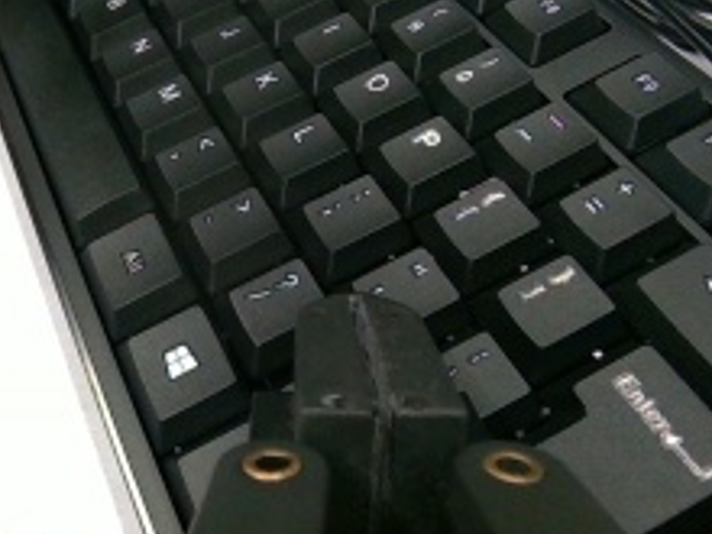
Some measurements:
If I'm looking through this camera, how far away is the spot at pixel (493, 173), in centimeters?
Roughly 13.6 cm
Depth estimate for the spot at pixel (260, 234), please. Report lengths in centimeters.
Roughly 12.7 cm
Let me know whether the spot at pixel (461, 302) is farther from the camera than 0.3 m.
No
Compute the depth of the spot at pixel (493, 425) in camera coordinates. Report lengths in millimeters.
Roughly 107 mm
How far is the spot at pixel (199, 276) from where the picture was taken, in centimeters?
Roughly 13.0 cm
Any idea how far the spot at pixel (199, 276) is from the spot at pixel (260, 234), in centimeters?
Roughly 1.5 cm
